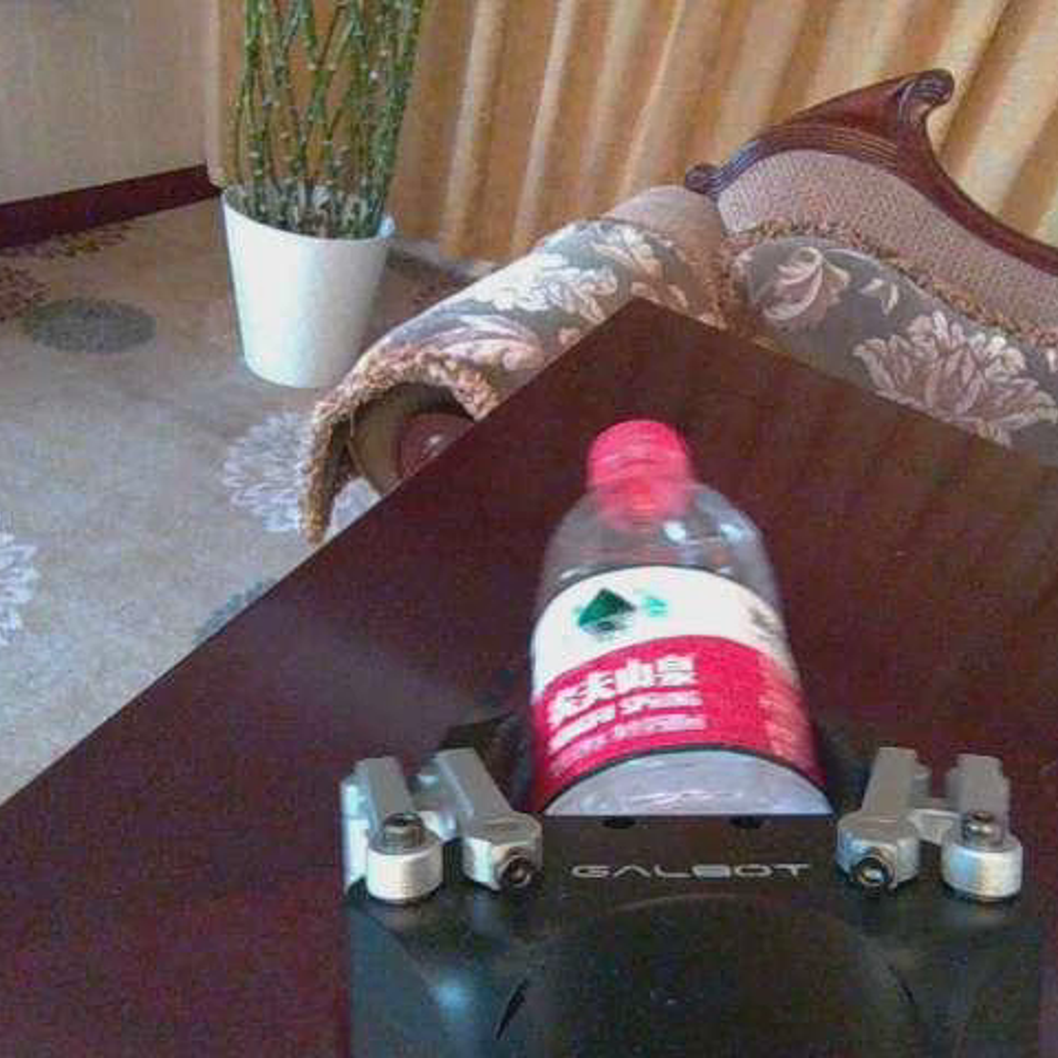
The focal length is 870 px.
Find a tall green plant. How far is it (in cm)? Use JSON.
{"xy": [322, 93], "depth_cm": 166.5}
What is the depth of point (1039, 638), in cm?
34.0
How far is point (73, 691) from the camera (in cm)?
113.8
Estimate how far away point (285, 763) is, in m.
0.232
